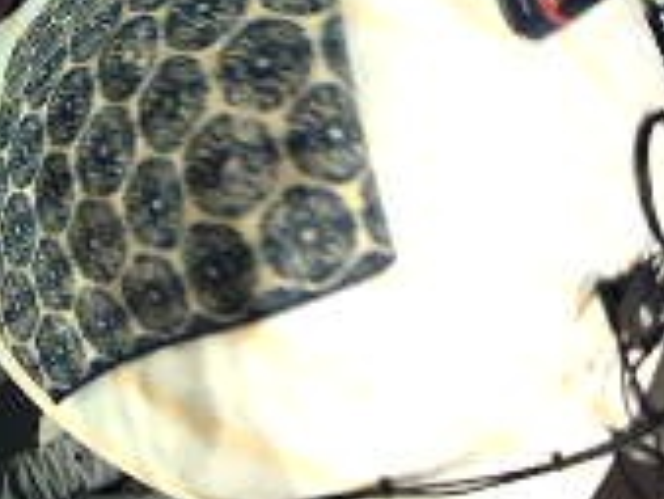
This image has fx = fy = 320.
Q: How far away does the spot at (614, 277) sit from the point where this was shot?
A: 21.8 cm
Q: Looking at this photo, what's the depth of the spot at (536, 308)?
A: 20.3 cm
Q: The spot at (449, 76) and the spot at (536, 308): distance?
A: 17.6 cm
